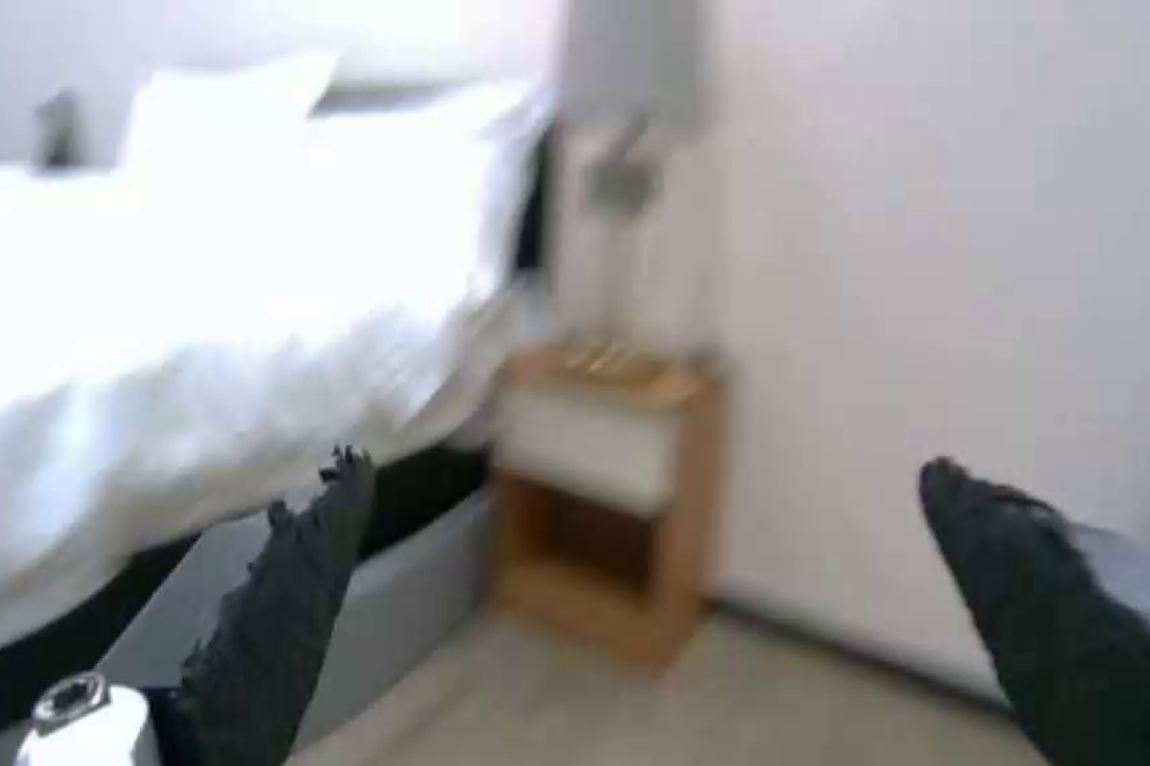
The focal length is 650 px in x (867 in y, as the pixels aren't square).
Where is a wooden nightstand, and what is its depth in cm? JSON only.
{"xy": [607, 466], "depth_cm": 126.1}
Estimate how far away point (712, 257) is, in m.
1.45
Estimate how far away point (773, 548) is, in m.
1.47
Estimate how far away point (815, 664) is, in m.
1.42
